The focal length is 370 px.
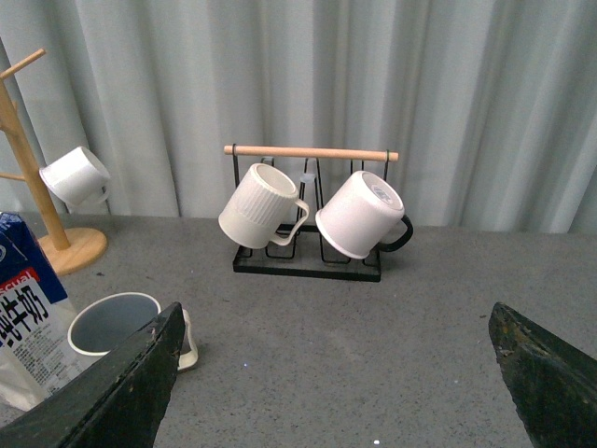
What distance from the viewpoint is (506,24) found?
21.57 inches

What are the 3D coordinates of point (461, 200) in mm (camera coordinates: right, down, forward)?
(303, -53, 694)

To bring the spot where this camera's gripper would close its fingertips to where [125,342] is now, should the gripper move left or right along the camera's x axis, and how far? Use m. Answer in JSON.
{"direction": "left", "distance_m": 0.045}

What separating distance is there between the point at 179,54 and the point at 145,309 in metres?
0.40

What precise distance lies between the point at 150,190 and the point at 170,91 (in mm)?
189

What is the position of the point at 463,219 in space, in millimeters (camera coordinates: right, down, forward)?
(319, -17, 721)

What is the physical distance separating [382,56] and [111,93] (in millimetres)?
431

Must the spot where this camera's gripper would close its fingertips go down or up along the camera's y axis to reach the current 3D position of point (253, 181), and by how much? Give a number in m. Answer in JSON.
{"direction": "up", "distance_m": 0.084}

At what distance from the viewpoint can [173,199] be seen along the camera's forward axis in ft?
2.33

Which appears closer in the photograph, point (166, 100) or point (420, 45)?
point (420, 45)

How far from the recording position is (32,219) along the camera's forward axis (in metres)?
0.71

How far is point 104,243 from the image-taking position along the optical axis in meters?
0.63

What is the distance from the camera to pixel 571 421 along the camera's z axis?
0.07m

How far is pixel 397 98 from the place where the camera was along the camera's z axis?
60.5 cm

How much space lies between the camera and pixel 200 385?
40.0cm

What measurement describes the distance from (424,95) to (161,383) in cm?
63.8

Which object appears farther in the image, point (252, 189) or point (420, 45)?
point (420, 45)

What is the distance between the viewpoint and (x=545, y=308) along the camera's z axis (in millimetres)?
504

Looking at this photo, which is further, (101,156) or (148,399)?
(101,156)

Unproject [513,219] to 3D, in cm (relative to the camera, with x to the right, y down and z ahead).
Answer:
(39.6, -1.6, 68.3)

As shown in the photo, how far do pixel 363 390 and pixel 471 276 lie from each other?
278 millimetres

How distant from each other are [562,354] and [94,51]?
664 millimetres

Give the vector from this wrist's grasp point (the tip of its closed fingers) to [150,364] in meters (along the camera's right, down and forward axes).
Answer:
(-0.040, 0.007, -0.021)

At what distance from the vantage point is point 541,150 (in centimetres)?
62.0

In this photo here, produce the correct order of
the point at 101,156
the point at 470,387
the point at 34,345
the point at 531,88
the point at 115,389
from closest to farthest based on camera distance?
the point at 115,389, the point at 34,345, the point at 470,387, the point at 531,88, the point at 101,156

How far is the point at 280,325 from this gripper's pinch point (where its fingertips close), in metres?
0.39

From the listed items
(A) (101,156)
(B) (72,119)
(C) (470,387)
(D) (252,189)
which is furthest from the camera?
(A) (101,156)
